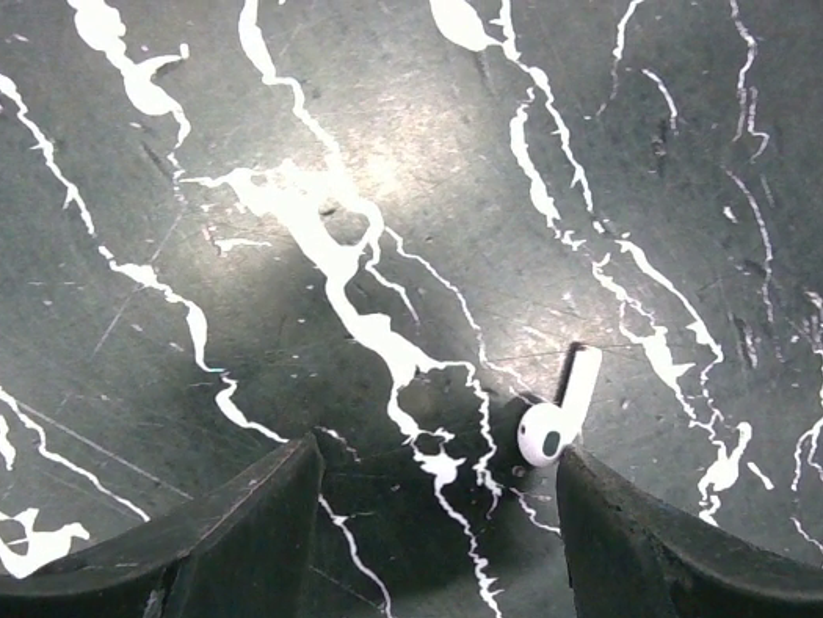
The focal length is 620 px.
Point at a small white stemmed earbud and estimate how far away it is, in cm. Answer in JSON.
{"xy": [549, 427], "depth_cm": 15.8}
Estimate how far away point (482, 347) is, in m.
0.154
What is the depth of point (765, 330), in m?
0.167
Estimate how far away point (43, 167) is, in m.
0.129
